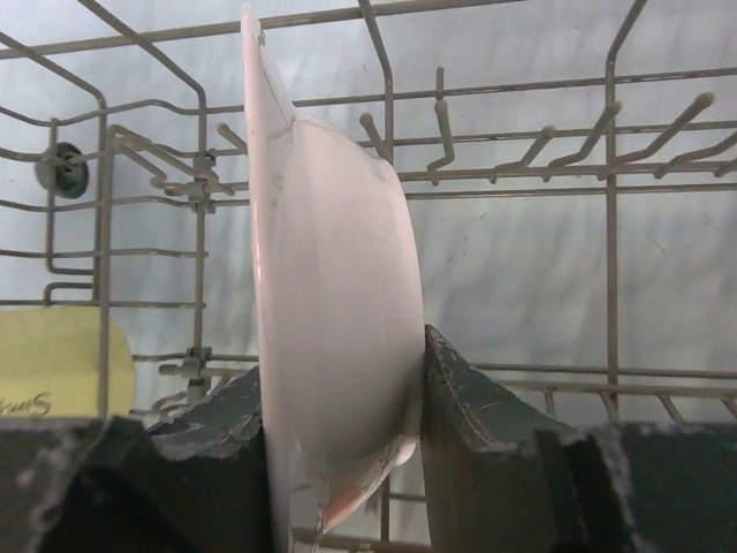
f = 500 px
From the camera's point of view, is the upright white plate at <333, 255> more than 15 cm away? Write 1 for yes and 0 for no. 0
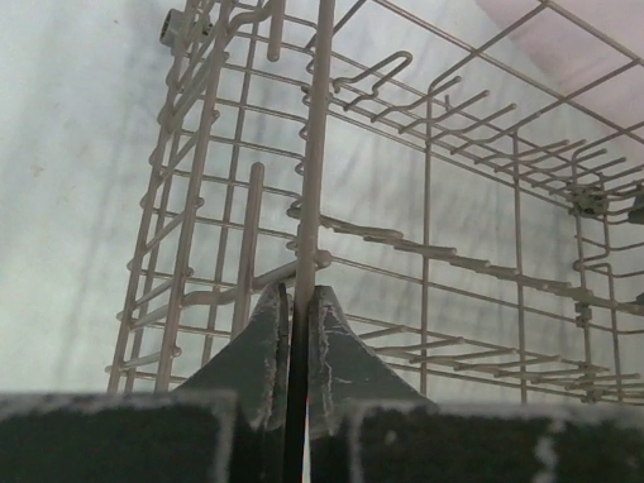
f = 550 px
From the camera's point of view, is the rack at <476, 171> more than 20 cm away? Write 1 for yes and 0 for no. 1
